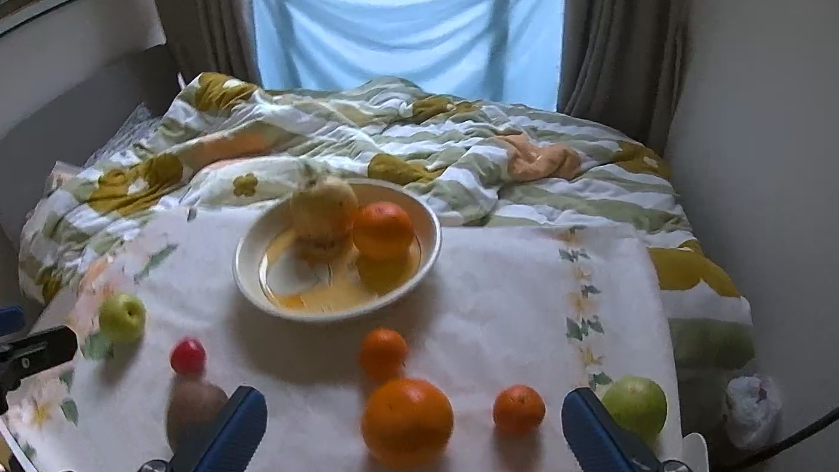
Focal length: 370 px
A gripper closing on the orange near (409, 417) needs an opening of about 0.06 m.
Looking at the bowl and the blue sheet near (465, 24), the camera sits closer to the bowl.
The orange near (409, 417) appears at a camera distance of 0.20 m.
